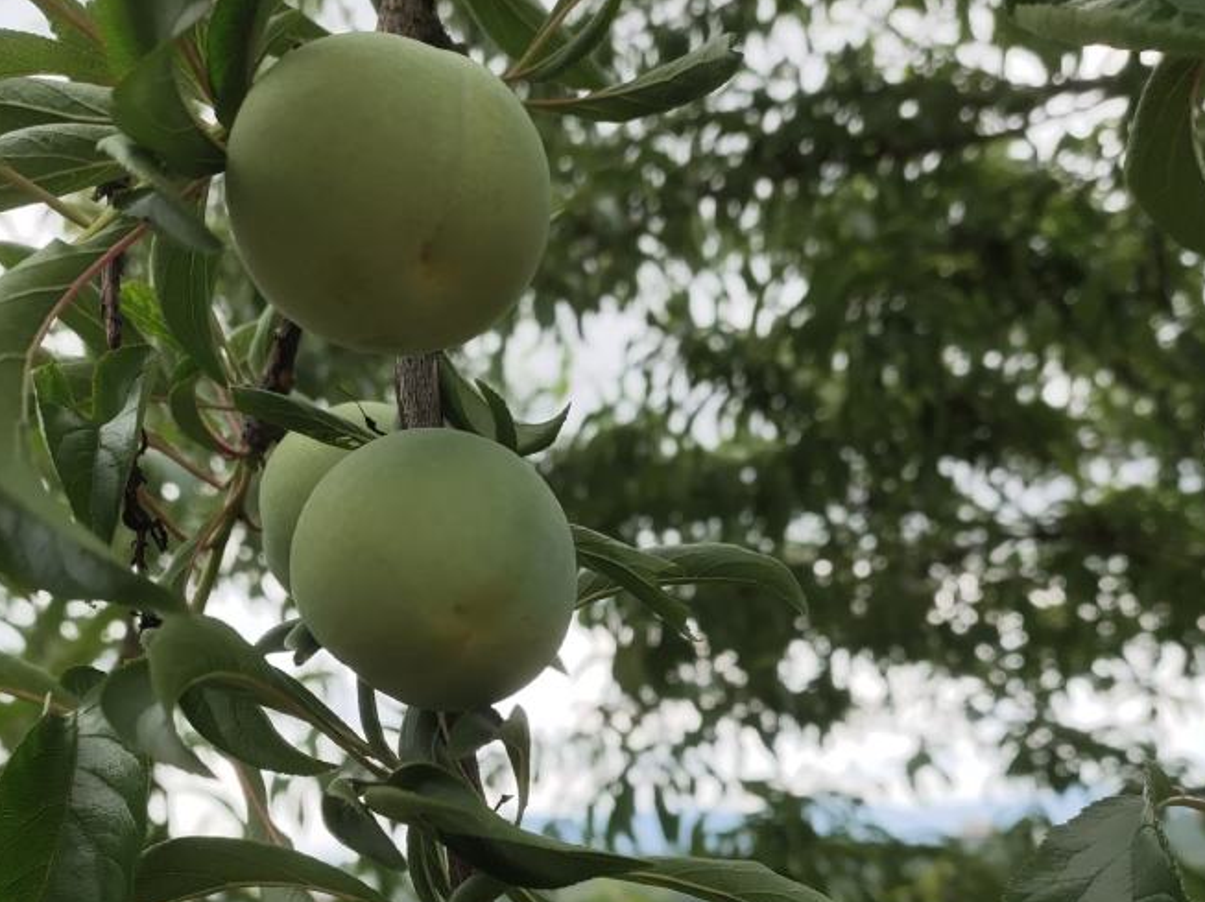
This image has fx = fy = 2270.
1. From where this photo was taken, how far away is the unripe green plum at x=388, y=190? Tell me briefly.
Maybe 31.7cm.
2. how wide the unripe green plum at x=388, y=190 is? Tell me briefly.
About 4.5cm across.
